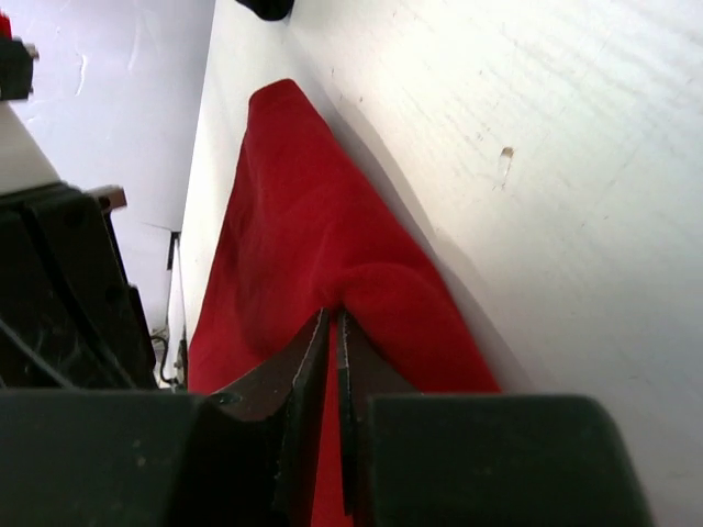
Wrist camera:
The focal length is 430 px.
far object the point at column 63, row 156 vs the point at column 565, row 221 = the point at column 63, row 156
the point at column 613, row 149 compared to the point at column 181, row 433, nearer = the point at column 181, row 433
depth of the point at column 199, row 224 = 564 mm
